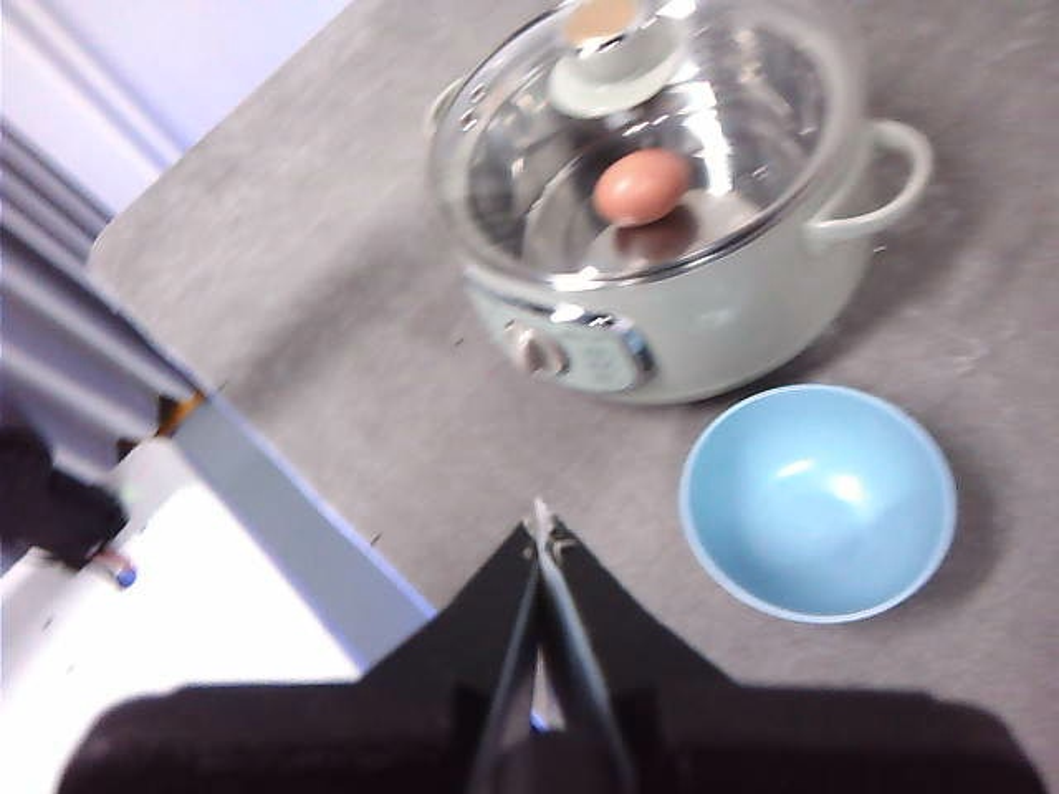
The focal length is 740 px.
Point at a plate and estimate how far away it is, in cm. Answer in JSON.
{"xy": [819, 502], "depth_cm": 39.1}
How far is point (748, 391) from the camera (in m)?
0.45
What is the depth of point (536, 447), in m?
0.48
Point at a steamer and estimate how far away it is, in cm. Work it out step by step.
Location: (695, 316)
Edges: (477, 310), (865, 57)
Size in pixels = sqrt((865 - 477)^2 + (310 - 57)^2) = 463 px
Actual size: about 23.4 cm
Distance = focal length * actual size / size in pixels = 740 * 23.4 / 463 = 37.4 cm
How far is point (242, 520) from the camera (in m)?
0.54
